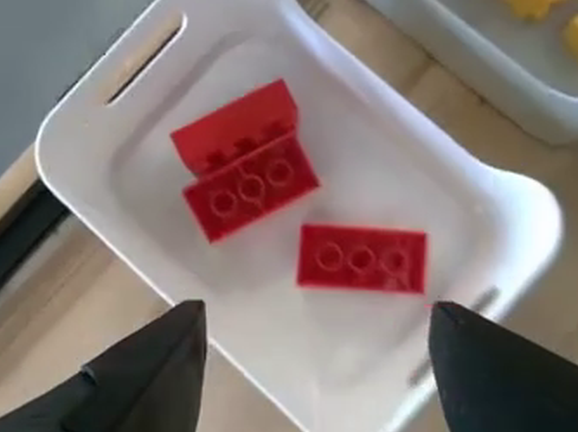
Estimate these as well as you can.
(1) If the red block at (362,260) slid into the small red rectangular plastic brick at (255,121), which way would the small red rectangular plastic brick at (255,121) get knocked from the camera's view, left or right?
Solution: left
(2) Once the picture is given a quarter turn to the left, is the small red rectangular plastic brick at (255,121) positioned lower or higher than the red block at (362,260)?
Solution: lower
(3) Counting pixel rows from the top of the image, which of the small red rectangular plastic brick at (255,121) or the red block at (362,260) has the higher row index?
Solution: the red block
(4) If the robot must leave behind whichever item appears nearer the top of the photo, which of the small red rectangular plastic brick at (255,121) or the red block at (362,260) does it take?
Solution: the red block
